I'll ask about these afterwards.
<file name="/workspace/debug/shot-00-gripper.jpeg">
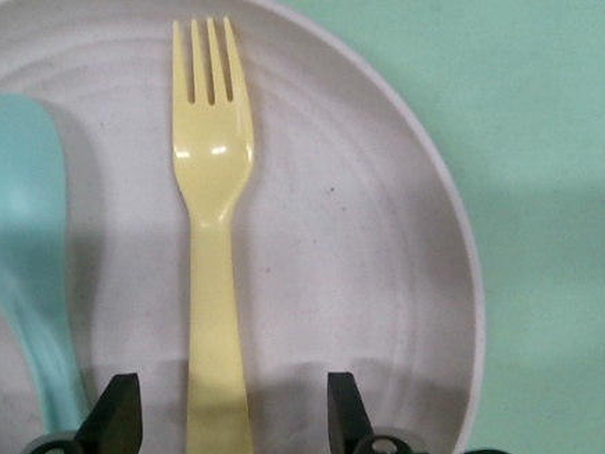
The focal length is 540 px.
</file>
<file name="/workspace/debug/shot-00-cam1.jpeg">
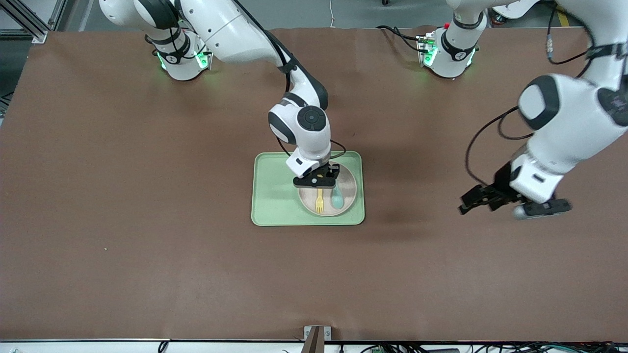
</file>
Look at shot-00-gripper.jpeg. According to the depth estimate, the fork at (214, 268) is 16.6 cm from the camera.
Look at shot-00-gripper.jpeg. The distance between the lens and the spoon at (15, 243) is 15.5 cm.
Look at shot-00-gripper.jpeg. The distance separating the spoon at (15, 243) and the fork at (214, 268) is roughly 6.0 cm.
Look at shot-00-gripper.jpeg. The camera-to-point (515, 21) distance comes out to 17.3 cm.
